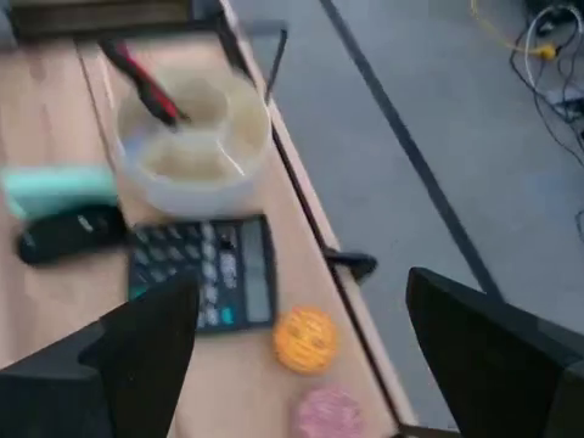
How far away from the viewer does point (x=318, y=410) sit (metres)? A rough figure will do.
0.35
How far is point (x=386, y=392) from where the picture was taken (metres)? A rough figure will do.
0.41
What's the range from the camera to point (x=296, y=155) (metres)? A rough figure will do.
0.55
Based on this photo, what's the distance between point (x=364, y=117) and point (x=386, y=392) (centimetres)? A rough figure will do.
157
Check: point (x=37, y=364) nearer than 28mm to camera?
nope
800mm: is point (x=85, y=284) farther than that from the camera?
nope
